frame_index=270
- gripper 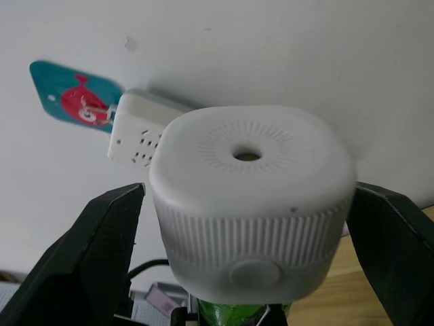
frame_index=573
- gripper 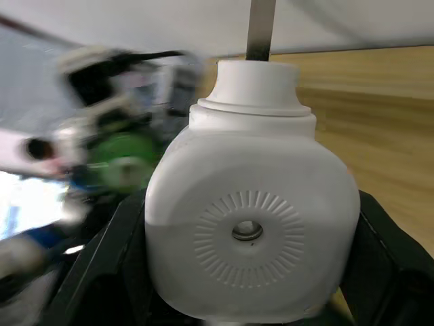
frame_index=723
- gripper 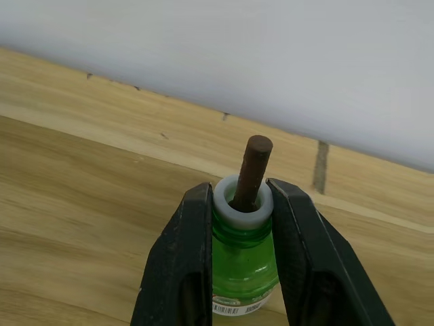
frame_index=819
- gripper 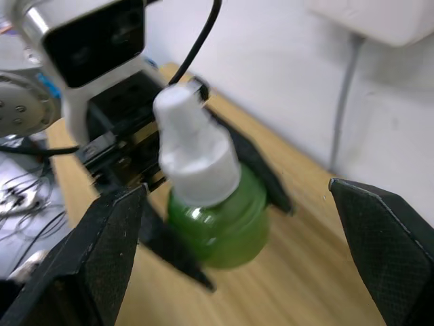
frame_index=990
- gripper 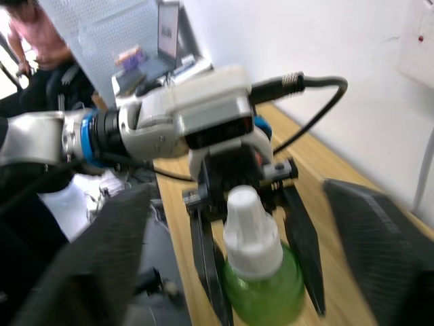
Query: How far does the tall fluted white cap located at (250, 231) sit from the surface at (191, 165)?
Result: about 3.4 in
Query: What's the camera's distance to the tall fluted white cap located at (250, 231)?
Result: about 4.3 in
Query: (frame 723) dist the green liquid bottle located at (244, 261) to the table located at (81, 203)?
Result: about 4.3 in
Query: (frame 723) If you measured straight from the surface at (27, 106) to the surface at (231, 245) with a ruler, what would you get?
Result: about 7.4 in
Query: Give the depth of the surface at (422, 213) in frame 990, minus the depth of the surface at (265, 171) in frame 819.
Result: 7.7 in
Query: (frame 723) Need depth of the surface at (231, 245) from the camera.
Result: about 3.4 in
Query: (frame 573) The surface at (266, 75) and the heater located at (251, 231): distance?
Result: about 1.7 in
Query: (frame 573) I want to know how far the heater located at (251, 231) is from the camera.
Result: about 2.9 in
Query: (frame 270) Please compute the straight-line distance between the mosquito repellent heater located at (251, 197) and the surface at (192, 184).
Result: about 0.6 in
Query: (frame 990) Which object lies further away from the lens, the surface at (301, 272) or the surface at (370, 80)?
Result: the surface at (370, 80)
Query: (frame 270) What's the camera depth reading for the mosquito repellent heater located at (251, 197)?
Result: about 2.5 in
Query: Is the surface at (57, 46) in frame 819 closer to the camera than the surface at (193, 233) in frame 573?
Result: no
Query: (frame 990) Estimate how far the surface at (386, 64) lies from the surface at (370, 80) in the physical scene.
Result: about 1.3 in
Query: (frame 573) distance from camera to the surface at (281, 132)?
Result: about 2.7 in
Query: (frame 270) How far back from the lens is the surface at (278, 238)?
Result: about 2.6 in
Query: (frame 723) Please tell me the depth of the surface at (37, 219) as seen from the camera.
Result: about 5.6 in
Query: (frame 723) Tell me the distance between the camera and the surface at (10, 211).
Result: about 5.6 in
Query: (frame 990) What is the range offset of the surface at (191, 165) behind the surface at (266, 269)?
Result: about 2.7 in
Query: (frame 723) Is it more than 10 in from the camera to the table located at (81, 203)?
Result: no
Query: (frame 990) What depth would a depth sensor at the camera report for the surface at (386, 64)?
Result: about 10.6 in
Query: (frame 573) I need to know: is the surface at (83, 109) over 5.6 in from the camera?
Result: yes
